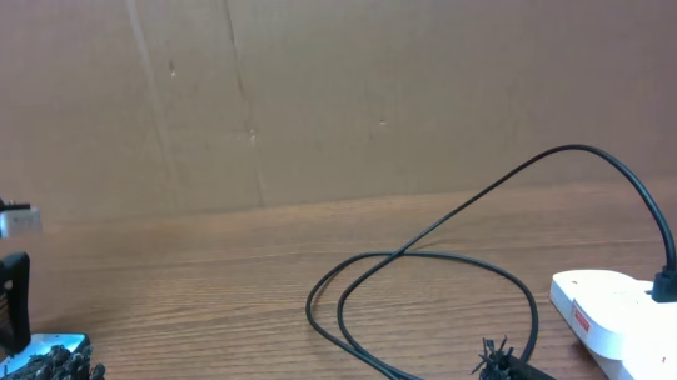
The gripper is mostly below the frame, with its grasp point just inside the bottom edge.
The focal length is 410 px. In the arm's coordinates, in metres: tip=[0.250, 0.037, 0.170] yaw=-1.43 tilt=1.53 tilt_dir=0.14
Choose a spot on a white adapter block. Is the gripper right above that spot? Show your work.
White adapter block: at (631, 329)
Going straight down, the gripper lands: below the picture
Gap right in the picture ≈ 0.201 m
Gap up in the picture ≈ 0.130 m
Picture right, in the arm's axes = (cos(yaw), sin(yaw)) = (cos(-1.43), sin(-1.43)) = (0.140, -0.990)
Picture up, in the arm's axes = (-sin(yaw), cos(yaw)) = (0.990, 0.140)
Move = gap right * picture right + gap up * picture up = 0.201 * (0.140, -0.990) + 0.130 * (0.990, 0.140) = (0.157, -0.181) m
Goal = tip + move = (0.250, 0.037) + (0.157, -0.181) = (0.407, -0.144) m
Length of the move = sqrt(0.157^2 + (-0.181)^2) = 0.240 m
Lined up (within 0.02 m)? 0.240 >= 0.02, so no
